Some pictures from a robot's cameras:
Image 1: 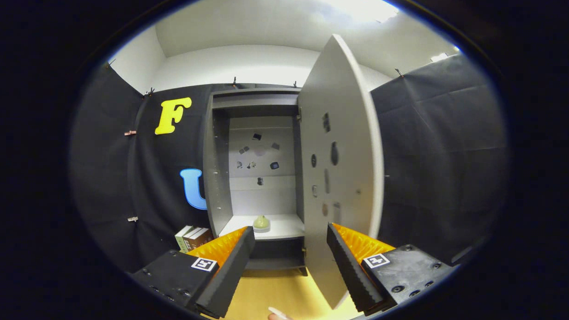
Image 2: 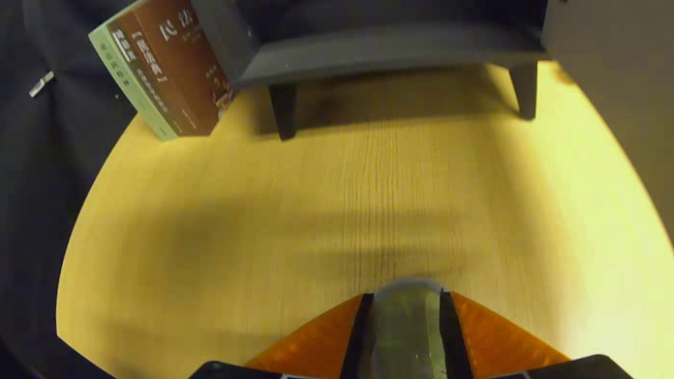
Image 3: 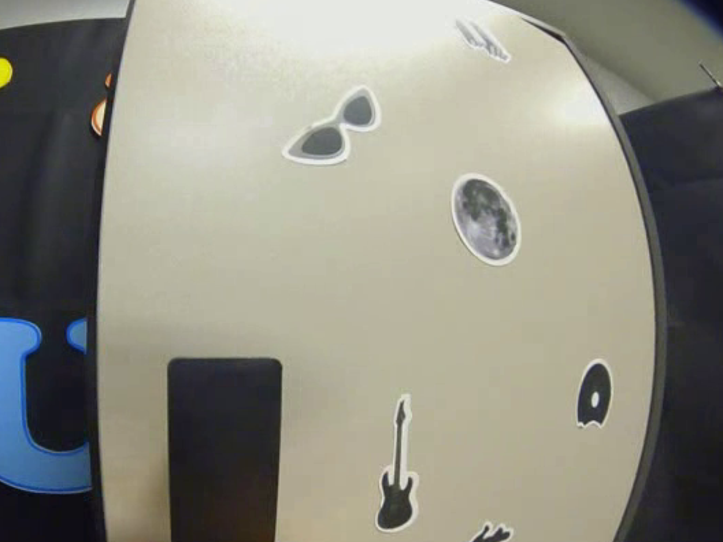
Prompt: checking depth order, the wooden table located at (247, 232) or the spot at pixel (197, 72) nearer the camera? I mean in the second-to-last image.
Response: wooden table located at (247, 232)

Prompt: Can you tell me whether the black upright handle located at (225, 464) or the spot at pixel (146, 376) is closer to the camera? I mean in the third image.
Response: black upright handle located at (225, 464)

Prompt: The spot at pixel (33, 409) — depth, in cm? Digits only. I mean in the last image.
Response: 44.3

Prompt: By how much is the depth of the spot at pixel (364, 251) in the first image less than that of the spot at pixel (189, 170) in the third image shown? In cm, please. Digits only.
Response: 6.2

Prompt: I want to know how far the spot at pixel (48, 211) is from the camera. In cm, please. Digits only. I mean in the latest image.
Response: 53.8

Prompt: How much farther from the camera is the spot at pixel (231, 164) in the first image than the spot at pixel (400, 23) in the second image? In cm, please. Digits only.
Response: 43.7

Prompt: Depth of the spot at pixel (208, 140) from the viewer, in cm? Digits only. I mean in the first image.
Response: 50.7

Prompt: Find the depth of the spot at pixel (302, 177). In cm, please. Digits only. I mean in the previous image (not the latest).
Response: 34.8

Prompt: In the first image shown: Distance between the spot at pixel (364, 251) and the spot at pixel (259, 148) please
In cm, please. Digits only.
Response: 73.6

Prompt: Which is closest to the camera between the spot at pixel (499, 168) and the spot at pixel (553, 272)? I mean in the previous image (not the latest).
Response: spot at pixel (553, 272)

